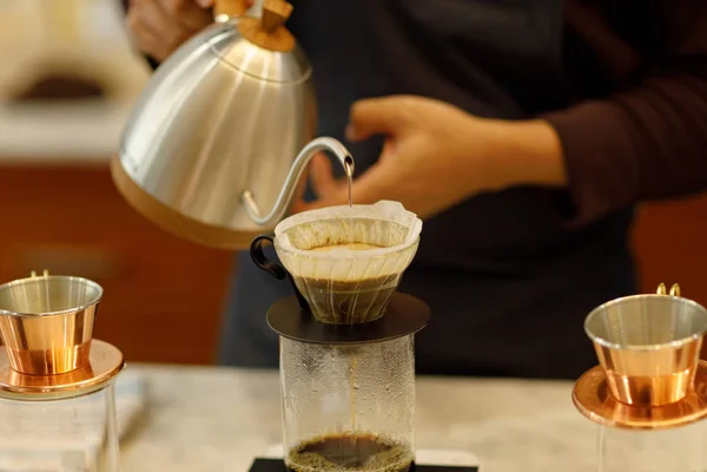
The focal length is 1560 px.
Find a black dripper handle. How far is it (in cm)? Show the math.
Location: (273, 267)
Opposite edges: (252, 241), (309, 309)
Size in the image = √((309 − 252)² + (309 − 241)²) = 89 px
Physical size ≈ 7.0 cm
Distance = focal length × physical size / size in the image = 1560 × 7.0 / 89 = 122.7 cm
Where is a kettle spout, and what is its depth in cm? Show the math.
Location: (295, 179)
Opposite edges: (250, 217), (338, 142)
Size in the image = √((338 − 250)² + (217 − 142)²) = 116 px
Physical size ≈ 9.4 cm
Distance = focal length × physical size / size in the image = 1560 × 9.4 / 116 = 126.4 cm
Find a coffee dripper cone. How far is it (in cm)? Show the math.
Location: (348, 257)
Opposite edges: (290, 274), (418, 237)
Size in the image = √((418 − 290)² + (274 − 237)²) = 133 px
Physical size ≈ 10.2 cm
Distance = focal length × physical size / size in the image = 1560 × 10.2 / 133 = 119.6 cm
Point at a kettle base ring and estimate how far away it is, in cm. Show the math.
Location: (176, 217)
Opposite edges: (111, 175), (246, 248)
Size in the image = √((246 − 111)² + (248 − 175)²) = 153 px
Physical size ≈ 13.2 cm
Distance = focal length × physical size / size in the image = 1560 × 13.2 / 153 = 134.6 cm
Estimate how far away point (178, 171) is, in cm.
130.6
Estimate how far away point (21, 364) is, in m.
1.213
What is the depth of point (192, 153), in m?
1.303
